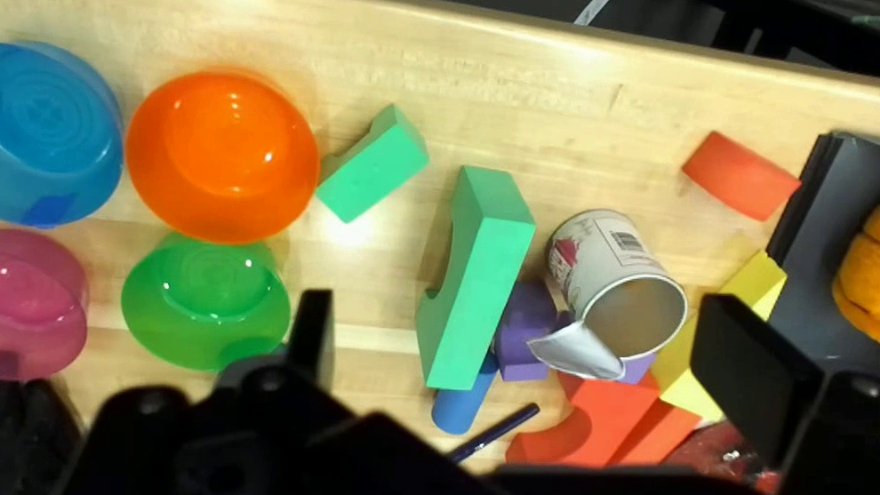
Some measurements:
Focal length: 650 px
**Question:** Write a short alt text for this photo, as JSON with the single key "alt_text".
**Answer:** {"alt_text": "Colorful bowls, toy blocks and an opened can on a tabletop, seen from above"}

**Question:** Quick check: width of the small green block at pixel (x=374, y=171)?
**Answer:** Just about 3.9 centimetres.

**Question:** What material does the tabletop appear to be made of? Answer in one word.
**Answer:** Wood

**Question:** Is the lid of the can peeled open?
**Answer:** Yes, it's peeled back.

**Question:** What's the camera depth reading for the orange bowl at pixel (x=223, y=156)?
**Answer:** Its depth is about 42.9 centimetres.

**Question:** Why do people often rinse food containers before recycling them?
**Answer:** To remove food residue and avoid smells.

